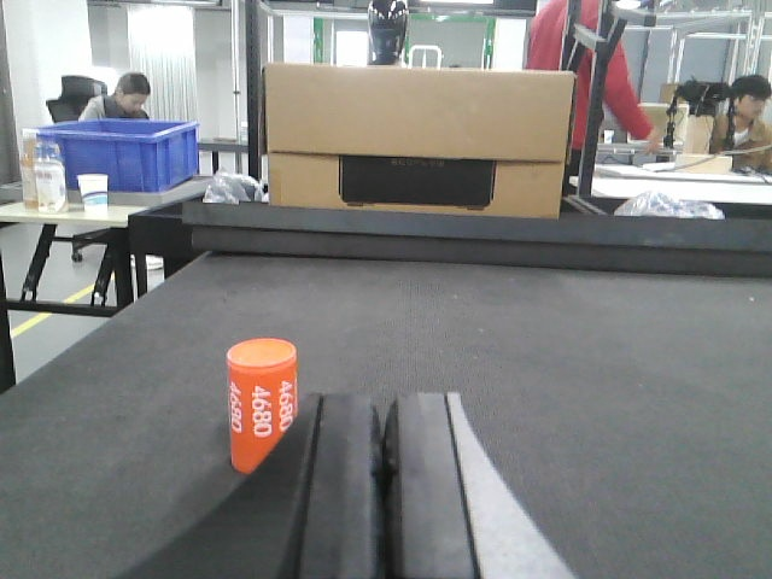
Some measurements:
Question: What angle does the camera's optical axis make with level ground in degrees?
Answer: 18

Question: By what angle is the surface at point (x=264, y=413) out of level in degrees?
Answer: 87

